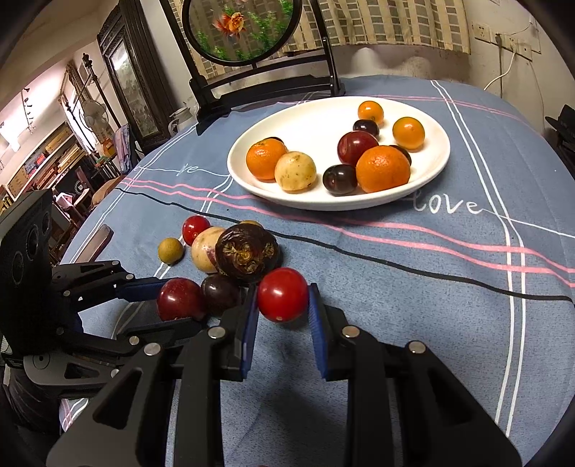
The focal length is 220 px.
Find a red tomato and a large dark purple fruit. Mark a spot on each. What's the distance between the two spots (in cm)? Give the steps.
Red tomato: pixel (282, 292), depth ≈ 10.8 cm
Large dark purple fruit: pixel (246, 250), depth ≈ 14.8 cm
Offset in the image plane ≈ 3.1 cm
Depth offset = 14.8 - 10.8 = 4.0 cm
Total distance = sqrt(offset in the image plane^2 + depth offset^2) = sqrt(3.1^2 + 4.0^2) = 5.1 cm
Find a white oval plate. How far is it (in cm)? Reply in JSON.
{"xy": [312, 128], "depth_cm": 29.5}
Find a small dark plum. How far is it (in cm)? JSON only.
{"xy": [362, 125], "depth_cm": 22.6}
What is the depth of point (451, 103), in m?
0.250
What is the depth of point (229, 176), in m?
0.279
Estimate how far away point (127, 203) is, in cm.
34.9
